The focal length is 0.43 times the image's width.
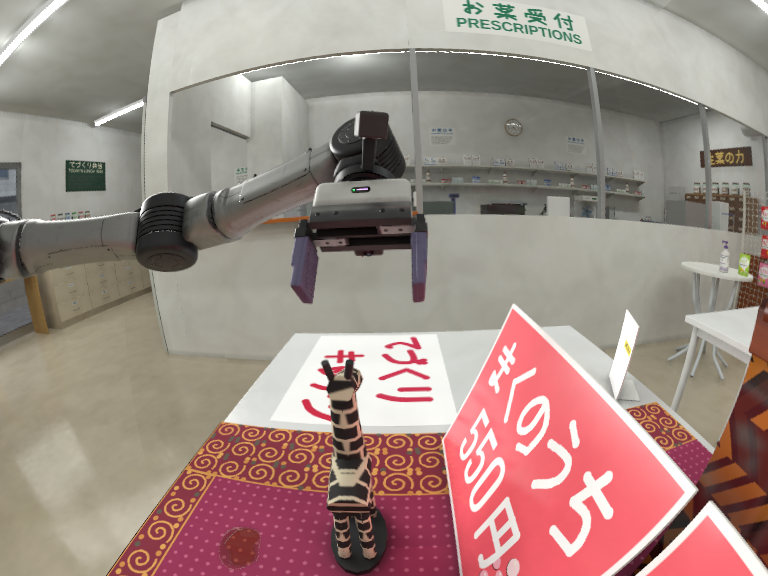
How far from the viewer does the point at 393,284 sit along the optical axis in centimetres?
210.3

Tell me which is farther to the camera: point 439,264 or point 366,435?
point 439,264

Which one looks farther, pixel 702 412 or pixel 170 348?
pixel 170 348

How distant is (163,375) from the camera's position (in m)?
1.971

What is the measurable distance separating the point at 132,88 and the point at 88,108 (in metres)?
0.946

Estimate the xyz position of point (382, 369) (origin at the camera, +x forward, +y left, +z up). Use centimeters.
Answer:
(65.8, 0.3, -16.5)

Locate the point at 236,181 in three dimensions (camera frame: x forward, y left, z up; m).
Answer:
(5.153, 2.559, 1.848)

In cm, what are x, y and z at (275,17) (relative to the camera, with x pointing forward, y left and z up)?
(169.6, 76.4, 190.6)

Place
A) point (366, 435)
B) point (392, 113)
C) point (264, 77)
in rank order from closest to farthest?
point (366, 435) → point (264, 77) → point (392, 113)

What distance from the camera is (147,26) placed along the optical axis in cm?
178.1

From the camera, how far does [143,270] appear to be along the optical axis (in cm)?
449.2

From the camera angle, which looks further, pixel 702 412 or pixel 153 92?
pixel 153 92

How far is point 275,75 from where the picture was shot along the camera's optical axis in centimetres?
365.2

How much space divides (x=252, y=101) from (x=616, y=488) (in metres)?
4.700

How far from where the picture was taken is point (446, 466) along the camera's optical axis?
1.216ft

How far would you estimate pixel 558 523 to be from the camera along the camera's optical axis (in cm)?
15.4

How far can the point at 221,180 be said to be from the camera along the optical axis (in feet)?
16.927

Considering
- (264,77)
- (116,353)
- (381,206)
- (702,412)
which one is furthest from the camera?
(264,77)

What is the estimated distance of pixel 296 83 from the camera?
4.045 metres

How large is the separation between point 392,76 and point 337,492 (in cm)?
497.7

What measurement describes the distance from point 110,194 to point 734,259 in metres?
8.469

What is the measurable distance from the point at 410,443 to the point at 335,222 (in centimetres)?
31.8

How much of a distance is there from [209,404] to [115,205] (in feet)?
16.405
